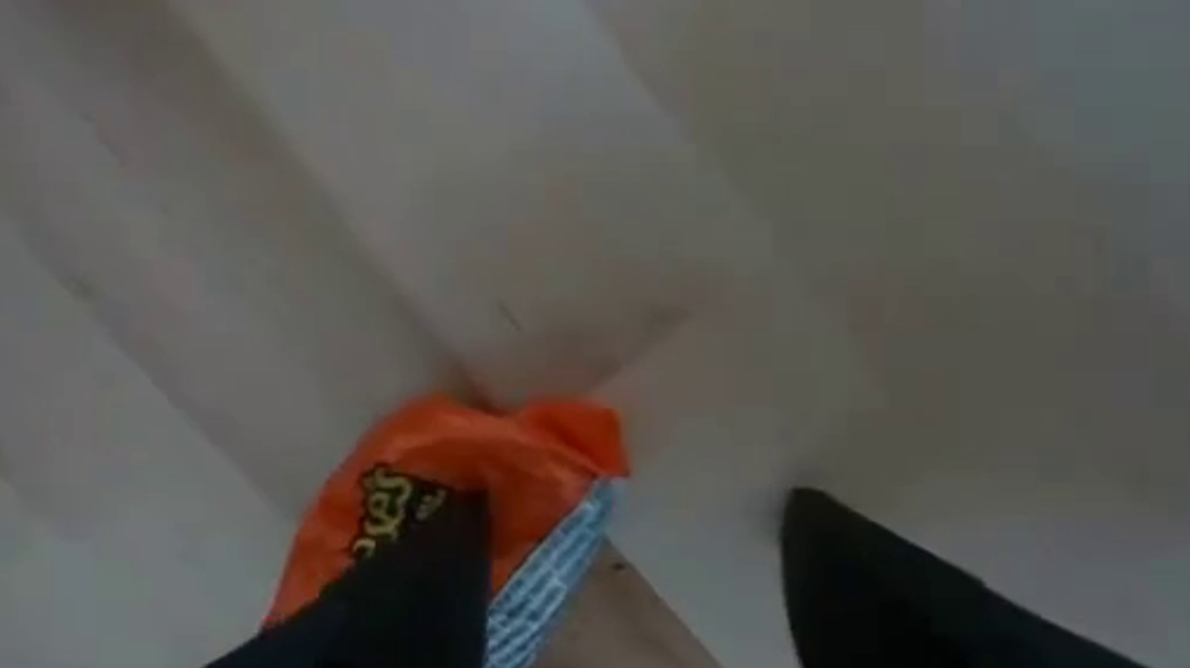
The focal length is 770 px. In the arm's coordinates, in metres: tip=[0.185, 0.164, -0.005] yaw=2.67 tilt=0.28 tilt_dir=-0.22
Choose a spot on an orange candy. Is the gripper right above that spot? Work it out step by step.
Orange candy: pixel (445, 454)
Going straight down, the gripper lands at: (629, 514)
Offset right in the image ≈ -0.023 m
Offset up in the image ≈ 0.012 m
Image right, in the arm's axes = (cos(yaw), sin(yaw)) = (cos(2.67), sin(2.67)) = (-0.891, 0.454)
Image up, in the arm's axes = (-sin(yaw), cos(yaw)) = (-0.454, -0.891)
Move = offset right × image right + offset up × image up = -0.023 × (-0.891, 0.454) + 0.012 × (-0.454, -0.891) = (0.015, -0.021) m
Target = tip + move = (0.185, 0.164) + (0.015, -0.021) = (0.200, 0.143) m
Length of the move = √(0.015² + (-0.021)²) = 0.026 m
Lined up (within 0.02 m)? 0.026 ≥ 0.02, so no
